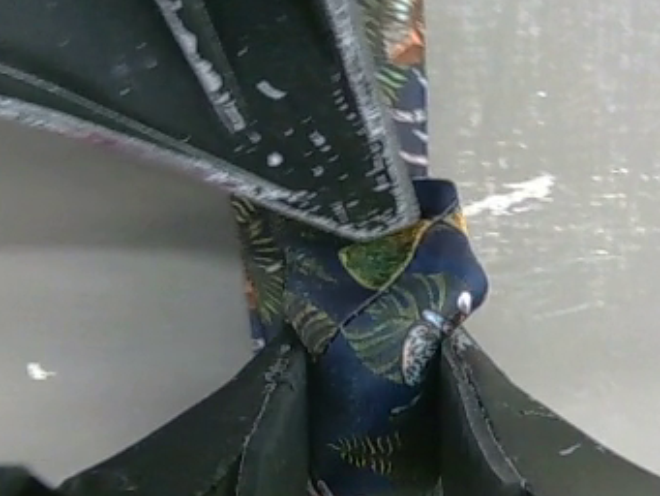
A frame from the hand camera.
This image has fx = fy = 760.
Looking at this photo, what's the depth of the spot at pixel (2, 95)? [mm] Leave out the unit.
111

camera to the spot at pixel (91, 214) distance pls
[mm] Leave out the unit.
176

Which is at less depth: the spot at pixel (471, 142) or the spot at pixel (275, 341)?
spot at pixel (275, 341)

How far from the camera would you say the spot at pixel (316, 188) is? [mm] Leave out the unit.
130

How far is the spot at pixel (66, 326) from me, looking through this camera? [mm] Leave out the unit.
180

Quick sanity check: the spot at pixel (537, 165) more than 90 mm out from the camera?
Yes.

